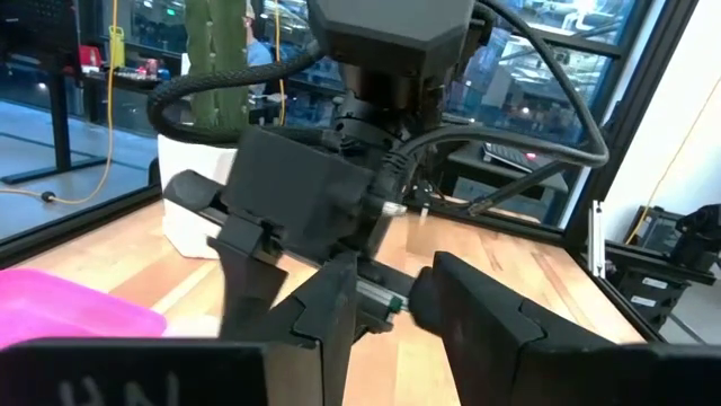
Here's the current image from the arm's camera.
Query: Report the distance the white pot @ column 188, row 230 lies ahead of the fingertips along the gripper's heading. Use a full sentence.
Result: The fingertips would draw level with the white pot @ column 188, row 230 after a forward move of 11.4 in.
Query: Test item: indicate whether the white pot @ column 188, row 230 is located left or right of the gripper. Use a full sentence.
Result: The side of the gripper that the white pot @ column 188, row 230 is on is the left.
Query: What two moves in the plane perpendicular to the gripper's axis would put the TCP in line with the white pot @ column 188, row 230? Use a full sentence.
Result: The in-plane displacement from the gripper axis to the white pot @ column 188, row 230 amounts to 8.4 in to the left and 4.5 in down.
